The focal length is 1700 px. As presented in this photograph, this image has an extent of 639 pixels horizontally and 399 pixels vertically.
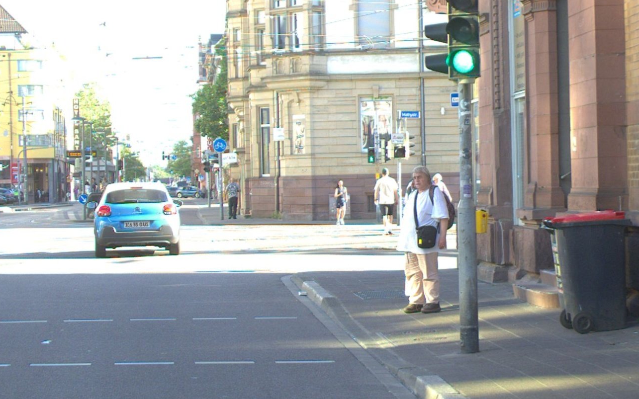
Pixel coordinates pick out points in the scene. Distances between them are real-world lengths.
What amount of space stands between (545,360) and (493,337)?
2118mm

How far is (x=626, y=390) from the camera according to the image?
1173cm

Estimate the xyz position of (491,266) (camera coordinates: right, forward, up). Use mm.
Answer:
(2549, 25200, -988)

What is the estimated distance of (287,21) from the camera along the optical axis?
65.7m

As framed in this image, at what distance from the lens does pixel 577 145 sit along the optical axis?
1959cm

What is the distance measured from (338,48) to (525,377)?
52.8 metres

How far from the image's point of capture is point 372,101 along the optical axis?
64990 mm

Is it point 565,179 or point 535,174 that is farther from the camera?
point 535,174

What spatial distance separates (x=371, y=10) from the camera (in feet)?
213

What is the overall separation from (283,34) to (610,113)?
49446 mm

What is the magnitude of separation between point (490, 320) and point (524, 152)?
4767 millimetres

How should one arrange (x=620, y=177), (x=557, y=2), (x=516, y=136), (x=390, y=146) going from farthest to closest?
(x=390, y=146) > (x=516, y=136) > (x=557, y=2) > (x=620, y=177)

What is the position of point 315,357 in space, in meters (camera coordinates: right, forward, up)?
(-0.04, 15.20, -1.40)

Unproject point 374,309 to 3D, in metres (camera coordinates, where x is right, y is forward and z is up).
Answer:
(0.64, 19.66, -1.26)

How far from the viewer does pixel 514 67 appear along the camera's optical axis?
22089 mm

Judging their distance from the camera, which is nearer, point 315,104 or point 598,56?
point 598,56

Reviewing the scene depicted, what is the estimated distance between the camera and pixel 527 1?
2203 centimetres

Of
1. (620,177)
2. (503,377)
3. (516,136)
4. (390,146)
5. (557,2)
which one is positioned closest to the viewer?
(503,377)

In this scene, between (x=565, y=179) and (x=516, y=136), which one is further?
(x=516, y=136)

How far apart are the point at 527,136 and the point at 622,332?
689 centimetres

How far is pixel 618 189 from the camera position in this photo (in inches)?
660

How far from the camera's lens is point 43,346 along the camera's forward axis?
53.5 feet

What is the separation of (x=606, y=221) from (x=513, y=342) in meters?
1.43
